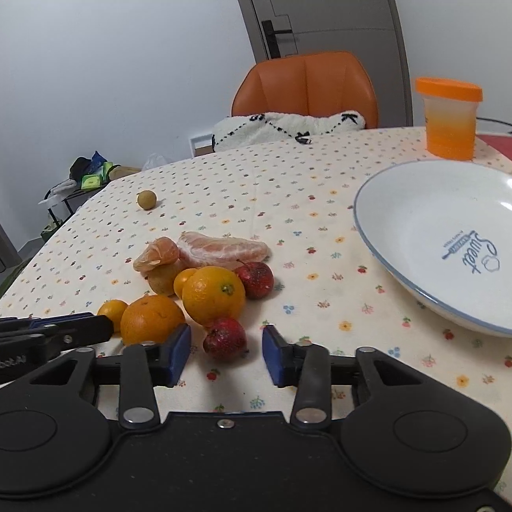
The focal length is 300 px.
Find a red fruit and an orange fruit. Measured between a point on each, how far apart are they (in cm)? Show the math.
Red fruit: at (225, 342), depth ≈ 15.6 cm
Orange fruit: at (214, 294), depth ≈ 17.1 cm
Difference in the image plane ≈ 2.6 cm
Depth difference = 17.1 - 15.6 = 1.5 cm
Straight-line distance = √(difference in the image plane² + depth difference²) = √(2.6² + 1.5²) = 3.0 cm
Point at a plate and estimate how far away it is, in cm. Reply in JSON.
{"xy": [450, 228], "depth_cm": 19.0}
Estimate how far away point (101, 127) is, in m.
1.673
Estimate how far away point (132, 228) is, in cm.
34.8
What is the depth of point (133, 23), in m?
1.238
